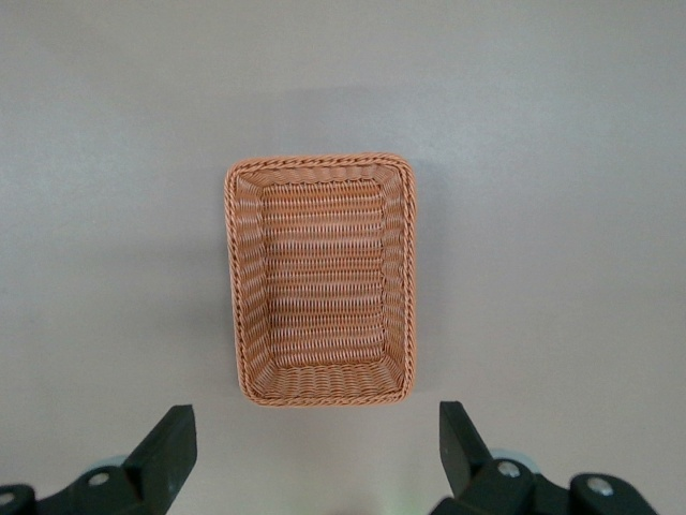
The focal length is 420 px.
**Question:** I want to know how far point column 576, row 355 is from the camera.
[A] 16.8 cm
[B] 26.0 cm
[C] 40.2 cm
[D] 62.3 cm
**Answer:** [D]

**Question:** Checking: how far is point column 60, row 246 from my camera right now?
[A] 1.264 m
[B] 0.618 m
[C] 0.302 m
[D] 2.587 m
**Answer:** [B]

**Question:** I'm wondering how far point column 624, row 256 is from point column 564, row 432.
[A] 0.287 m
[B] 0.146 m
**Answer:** [A]

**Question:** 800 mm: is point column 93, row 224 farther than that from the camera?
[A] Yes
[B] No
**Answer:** [B]

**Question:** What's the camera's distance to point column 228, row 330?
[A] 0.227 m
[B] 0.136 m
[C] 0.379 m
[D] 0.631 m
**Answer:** [D]

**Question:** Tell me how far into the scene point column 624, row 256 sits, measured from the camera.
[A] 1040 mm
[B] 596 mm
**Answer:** [B]

